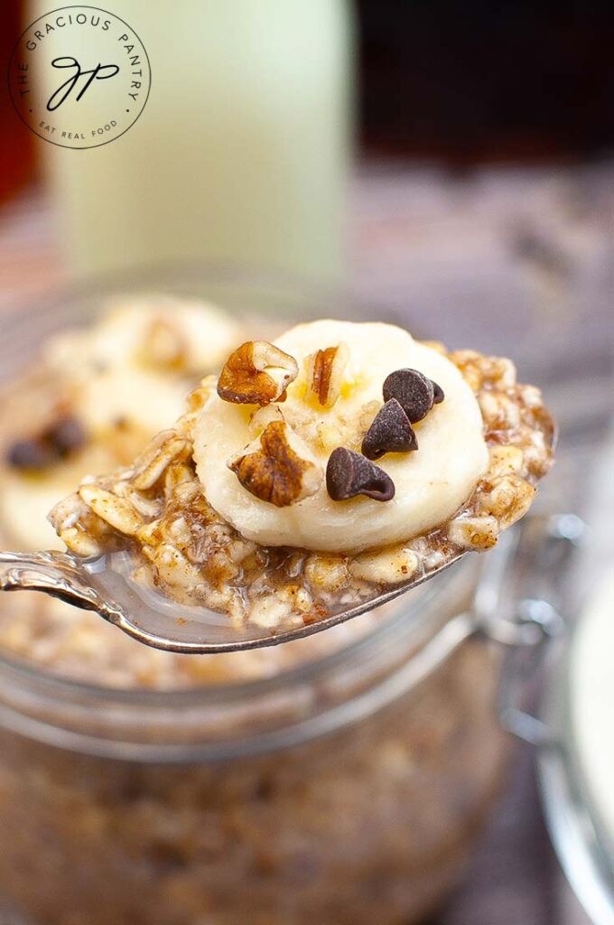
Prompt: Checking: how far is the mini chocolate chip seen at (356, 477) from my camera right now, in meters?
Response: 0.188 m

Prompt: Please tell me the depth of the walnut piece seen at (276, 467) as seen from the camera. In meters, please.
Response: 0.188 m

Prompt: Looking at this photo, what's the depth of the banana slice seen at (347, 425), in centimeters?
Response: 19.7 cm

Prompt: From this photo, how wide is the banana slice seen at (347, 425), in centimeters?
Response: 3.2 cm

